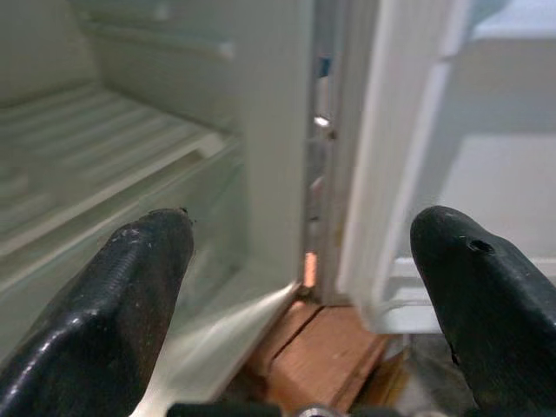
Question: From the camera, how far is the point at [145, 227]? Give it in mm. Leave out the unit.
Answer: 78

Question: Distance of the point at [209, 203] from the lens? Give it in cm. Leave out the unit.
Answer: 42.6

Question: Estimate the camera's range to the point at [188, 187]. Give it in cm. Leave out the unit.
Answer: 38.0

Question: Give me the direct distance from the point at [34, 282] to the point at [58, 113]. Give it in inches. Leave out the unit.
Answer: 9.0

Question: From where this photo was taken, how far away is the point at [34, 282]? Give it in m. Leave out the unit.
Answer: 0.267

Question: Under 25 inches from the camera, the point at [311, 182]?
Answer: yes

